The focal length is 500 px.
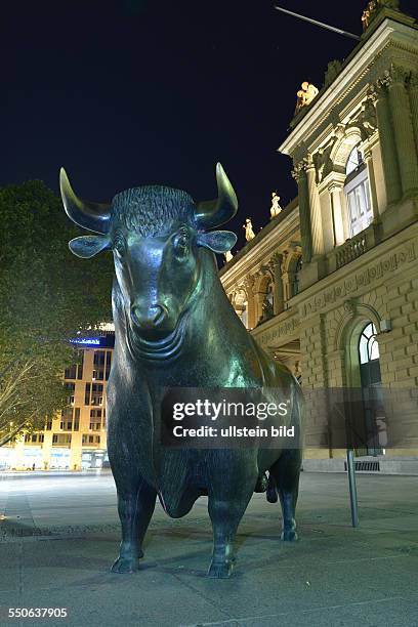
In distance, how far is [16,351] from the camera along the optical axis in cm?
1387

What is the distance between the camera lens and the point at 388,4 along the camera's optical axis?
71.5ft

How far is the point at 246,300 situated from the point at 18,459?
179 feet

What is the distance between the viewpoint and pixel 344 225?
2512 centimetres

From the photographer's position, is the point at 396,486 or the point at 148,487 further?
the point at 396,486

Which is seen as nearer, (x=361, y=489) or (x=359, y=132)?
(x=361, y=489)

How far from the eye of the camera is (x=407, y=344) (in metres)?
18.3

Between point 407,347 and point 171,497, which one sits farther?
point 407,347

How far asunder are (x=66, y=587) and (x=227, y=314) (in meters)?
1.71

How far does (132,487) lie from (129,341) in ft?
2.86

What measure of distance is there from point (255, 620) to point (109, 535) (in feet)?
9.64

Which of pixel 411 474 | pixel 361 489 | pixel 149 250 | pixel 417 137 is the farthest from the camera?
pixel 417 137

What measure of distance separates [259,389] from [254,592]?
109 cm

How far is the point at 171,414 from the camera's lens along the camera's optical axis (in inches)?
109

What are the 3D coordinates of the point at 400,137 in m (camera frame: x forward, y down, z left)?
(20.61, -7.21, -7.84)

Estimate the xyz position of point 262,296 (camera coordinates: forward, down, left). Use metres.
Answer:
(38.19, -1.28, -4.09)

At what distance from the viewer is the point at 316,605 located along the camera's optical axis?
2176 millimetres

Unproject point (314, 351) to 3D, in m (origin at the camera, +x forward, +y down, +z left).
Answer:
(24.36, 1.86, -5.09)

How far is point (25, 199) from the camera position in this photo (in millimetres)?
13938

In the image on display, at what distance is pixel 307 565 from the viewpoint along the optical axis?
9.86 feet

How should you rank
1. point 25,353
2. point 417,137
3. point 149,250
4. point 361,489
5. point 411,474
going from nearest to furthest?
point 149,250, point 361,489, point 25,353, point 411,474, point 417,137

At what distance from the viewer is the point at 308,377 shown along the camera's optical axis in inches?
972

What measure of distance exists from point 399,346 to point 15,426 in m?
21.6
